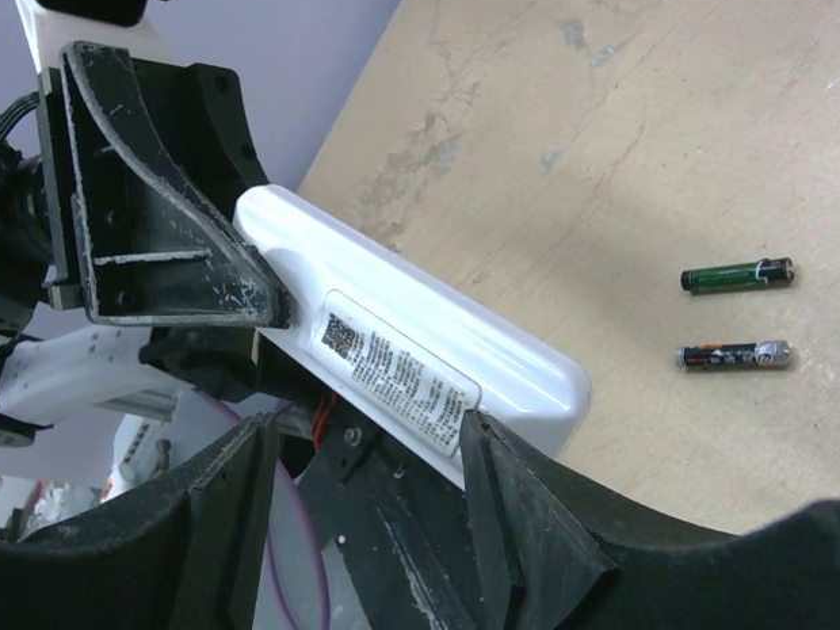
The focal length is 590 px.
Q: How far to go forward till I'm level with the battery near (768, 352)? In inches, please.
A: Something like 2.5 inches.
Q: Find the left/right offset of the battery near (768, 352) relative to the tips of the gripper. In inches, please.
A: I'd say 6.2 inches to the right.
